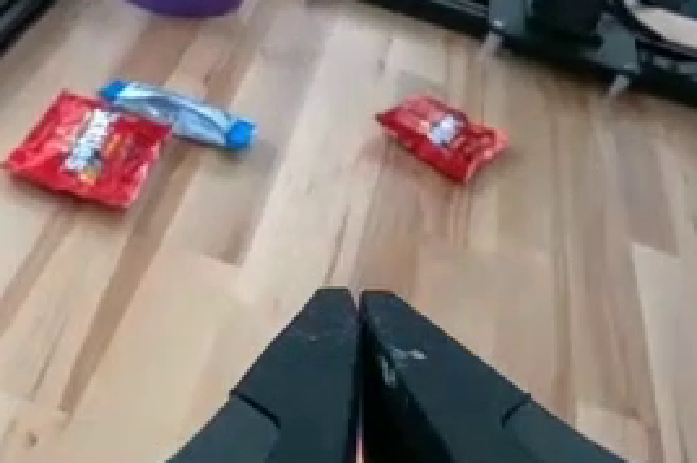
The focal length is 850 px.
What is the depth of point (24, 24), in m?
0.544
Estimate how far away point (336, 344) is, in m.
0.085
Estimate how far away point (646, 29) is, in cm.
71.1
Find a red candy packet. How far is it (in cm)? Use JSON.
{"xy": [87, 154], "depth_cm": 45.3}
